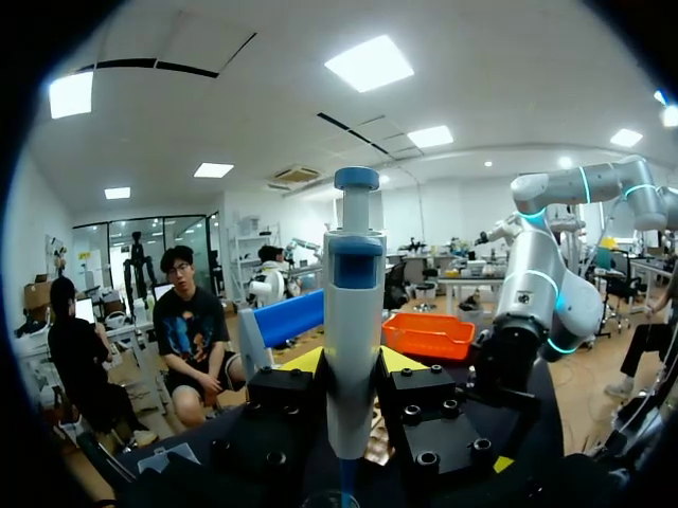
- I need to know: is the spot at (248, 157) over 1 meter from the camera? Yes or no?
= yes
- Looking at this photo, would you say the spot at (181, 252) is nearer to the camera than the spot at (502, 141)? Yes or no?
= yes
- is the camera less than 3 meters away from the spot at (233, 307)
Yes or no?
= no
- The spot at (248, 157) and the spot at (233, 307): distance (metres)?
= 2.70
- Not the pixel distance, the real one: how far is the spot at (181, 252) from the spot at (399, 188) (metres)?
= 5.27
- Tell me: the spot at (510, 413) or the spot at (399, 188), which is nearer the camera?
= spot at (510, 413)
